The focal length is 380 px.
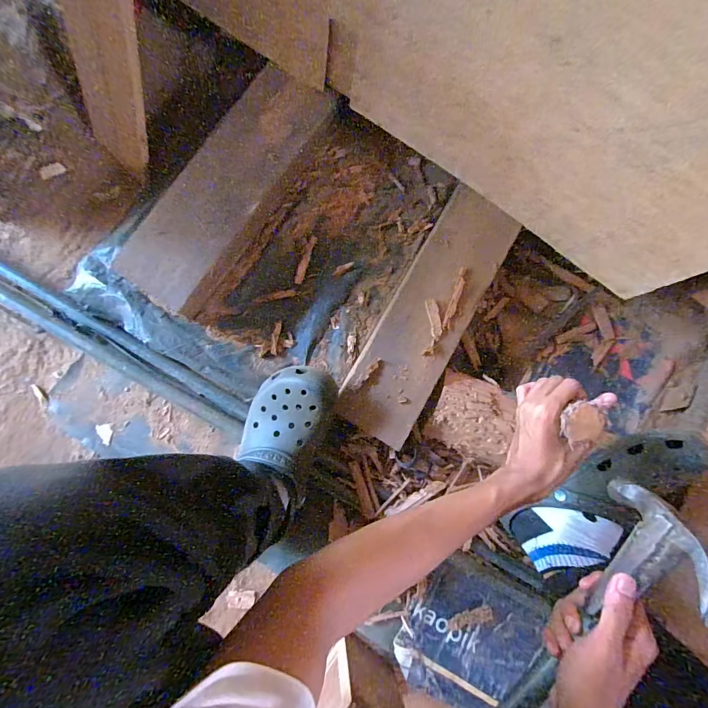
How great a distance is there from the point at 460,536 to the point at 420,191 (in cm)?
52.6

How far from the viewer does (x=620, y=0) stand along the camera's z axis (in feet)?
1.027

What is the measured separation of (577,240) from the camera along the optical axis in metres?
0.532

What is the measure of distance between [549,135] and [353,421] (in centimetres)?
42.9

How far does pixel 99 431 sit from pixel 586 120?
0.765 meters

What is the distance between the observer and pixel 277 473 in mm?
465

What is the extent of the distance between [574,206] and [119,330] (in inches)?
26.34

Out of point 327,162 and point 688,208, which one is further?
point 327,162

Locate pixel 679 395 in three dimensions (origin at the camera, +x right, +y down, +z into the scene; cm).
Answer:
(55.0, 7.1, 63.6)

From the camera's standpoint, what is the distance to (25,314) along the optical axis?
0.583 metres

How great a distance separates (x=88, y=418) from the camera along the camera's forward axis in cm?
58.5

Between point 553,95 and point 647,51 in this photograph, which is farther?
point 553,95

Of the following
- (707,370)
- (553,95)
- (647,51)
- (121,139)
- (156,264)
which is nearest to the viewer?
(647,51)

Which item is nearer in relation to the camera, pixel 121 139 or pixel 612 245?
pixel 612 245

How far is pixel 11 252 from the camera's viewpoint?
23.49 inches

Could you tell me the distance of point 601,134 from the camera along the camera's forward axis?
402 mm

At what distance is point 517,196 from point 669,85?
0.654 ft

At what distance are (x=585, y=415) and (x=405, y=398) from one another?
236 millimetres

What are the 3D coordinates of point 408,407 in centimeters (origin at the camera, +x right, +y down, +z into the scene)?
(7.9, 7.8, 55.1)

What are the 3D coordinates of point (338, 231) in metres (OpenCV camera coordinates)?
(-0.026, -0.201, 0.616)

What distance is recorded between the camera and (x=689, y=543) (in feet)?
0.962

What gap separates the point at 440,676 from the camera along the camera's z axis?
1.885 feet

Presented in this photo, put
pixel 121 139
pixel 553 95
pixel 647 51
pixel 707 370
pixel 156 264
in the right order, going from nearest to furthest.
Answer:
pixel 647 51 < pixel 553 95 < pixel 156 264 < pixel 121 139 < pixel 707 370
